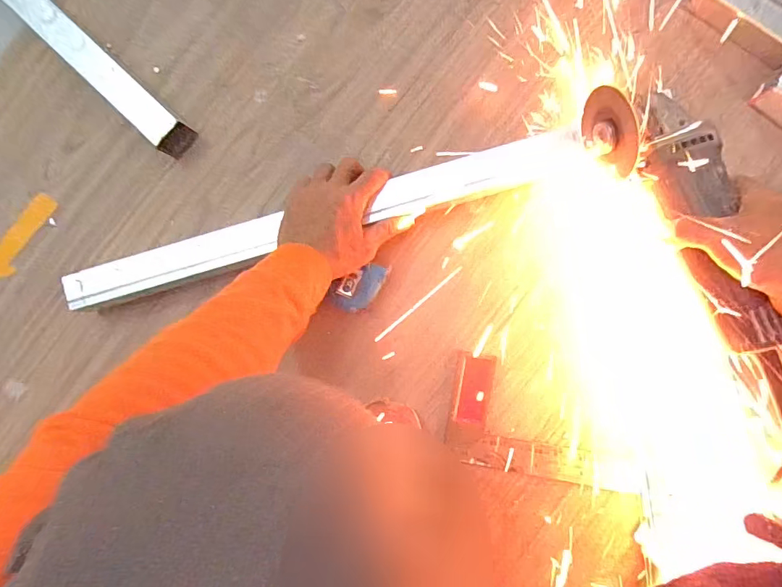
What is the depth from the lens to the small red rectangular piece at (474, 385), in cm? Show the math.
Edges: (481, 356), (469, 423)
Actual size across the line of sight ~ 7.6 cm
Size in the image = sqrt((481 - 469)**2 + (423 - 356)**2) = 68 px
Focal length ~ 450 px
Depth = focal length * actual size / size in the image = 450 * 7.6 / 68 = 50.3 cm
